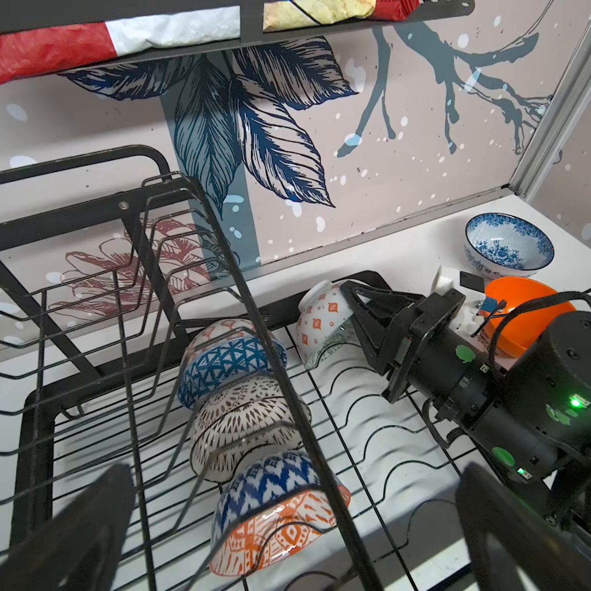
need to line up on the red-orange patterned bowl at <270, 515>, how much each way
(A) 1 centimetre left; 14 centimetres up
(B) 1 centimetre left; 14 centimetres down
(B)
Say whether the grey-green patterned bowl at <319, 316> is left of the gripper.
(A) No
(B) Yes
(A)
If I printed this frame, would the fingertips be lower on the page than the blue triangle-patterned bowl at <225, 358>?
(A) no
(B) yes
(B)
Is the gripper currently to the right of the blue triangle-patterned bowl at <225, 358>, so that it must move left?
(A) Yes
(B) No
(A)
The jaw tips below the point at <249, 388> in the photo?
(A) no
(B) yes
(B)
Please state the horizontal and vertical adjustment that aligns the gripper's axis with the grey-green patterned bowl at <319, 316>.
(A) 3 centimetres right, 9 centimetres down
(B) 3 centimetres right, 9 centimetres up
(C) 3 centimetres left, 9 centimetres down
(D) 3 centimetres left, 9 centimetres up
(A)
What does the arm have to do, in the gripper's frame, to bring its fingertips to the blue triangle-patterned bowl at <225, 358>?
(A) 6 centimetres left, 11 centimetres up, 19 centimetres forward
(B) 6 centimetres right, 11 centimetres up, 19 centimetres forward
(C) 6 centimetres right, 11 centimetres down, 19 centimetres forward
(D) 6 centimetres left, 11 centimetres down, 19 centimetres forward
(D)
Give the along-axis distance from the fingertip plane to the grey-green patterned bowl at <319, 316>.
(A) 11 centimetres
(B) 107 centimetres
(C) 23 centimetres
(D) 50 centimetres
(C)
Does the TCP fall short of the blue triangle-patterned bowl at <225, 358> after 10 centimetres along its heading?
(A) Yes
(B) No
(A)
